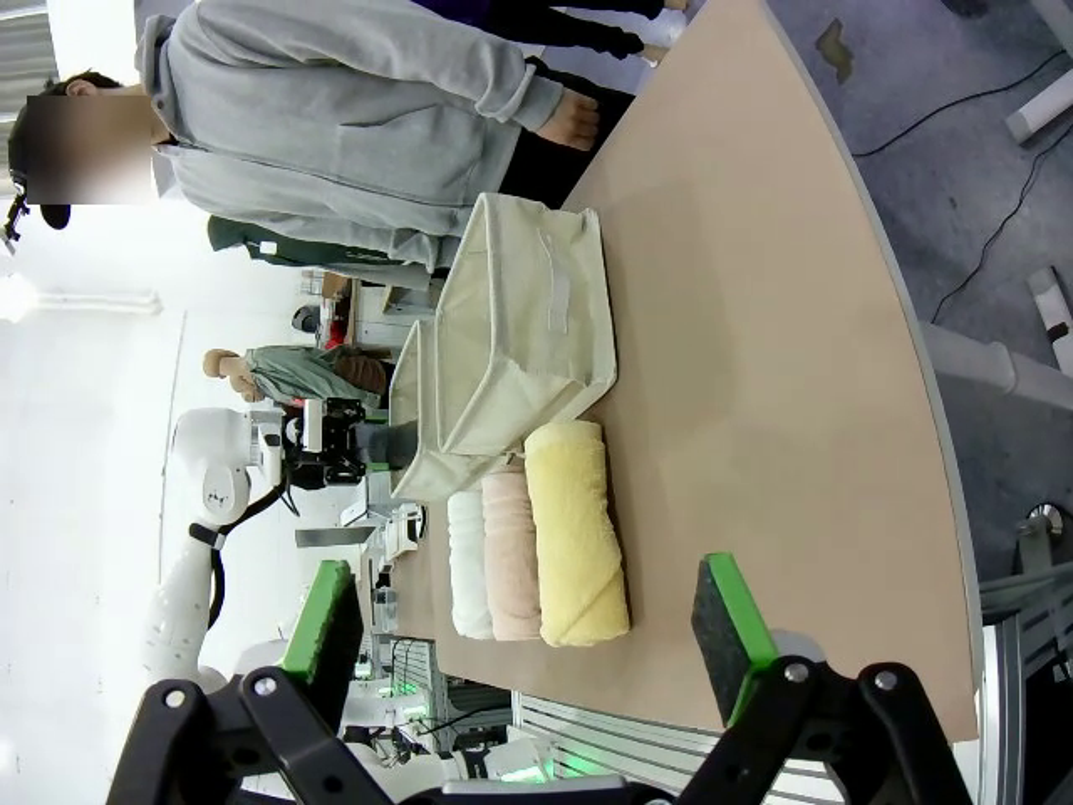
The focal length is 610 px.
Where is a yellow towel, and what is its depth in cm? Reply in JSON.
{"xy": [579, 557], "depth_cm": 53.7}
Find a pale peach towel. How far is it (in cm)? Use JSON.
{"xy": [508, 512], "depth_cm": 71.7}
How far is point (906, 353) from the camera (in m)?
0.292
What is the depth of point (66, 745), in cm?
315.1
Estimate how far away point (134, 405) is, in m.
4.518
